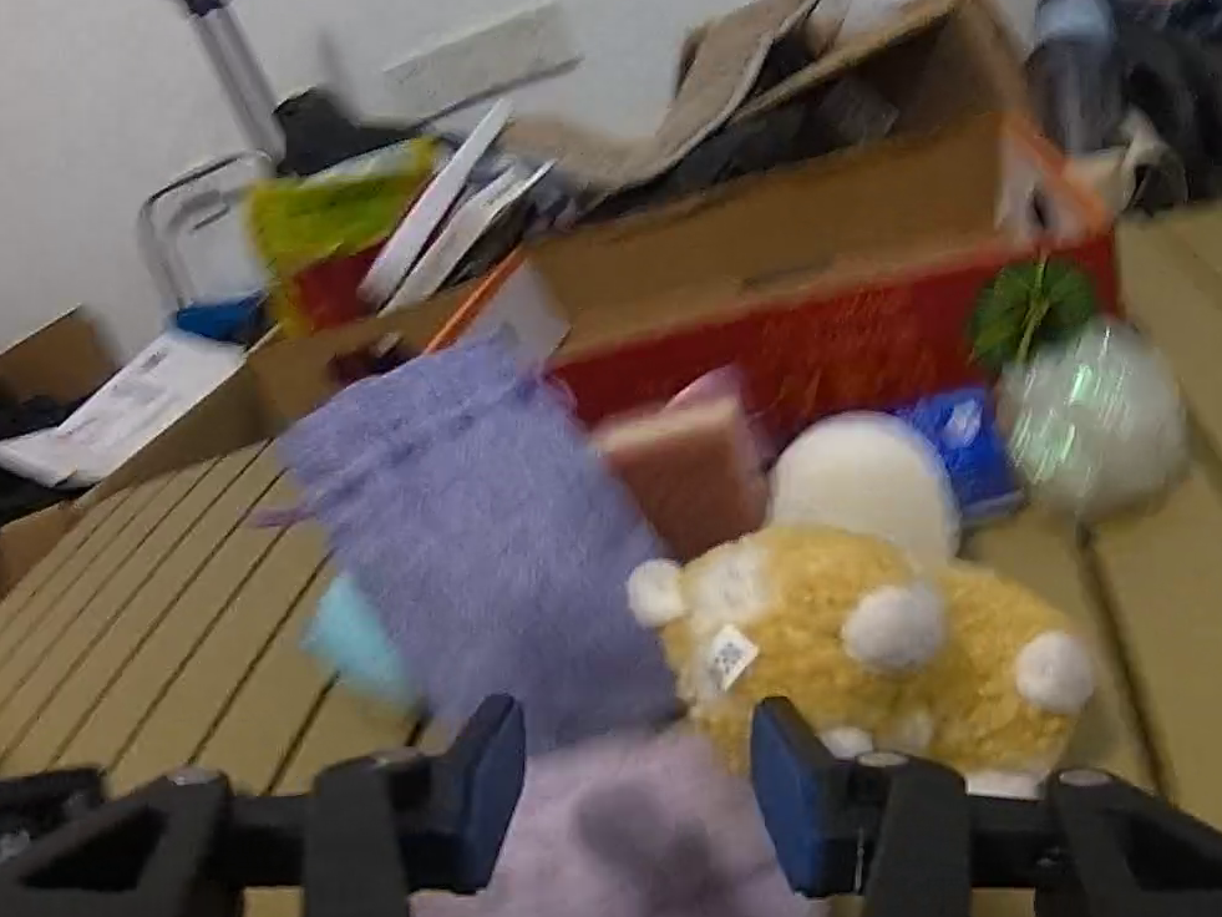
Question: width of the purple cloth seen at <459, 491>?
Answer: About 85 millimeters, judging by the image.

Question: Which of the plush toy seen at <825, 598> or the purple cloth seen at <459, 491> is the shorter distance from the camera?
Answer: The closer one is the plush toy.

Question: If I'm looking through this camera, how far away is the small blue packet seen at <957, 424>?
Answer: Estimated at 325 millimeters.

